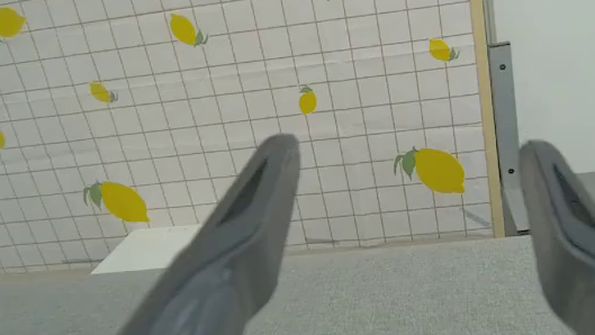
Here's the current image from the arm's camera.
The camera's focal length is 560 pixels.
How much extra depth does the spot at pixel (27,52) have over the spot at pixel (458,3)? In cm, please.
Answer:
About 21.1 cm.
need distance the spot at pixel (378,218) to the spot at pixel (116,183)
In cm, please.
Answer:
About 48.4 cm.
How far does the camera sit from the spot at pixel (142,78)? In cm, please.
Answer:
About 98.0 cm.
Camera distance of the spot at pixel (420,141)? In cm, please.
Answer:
About 90.6 cm.
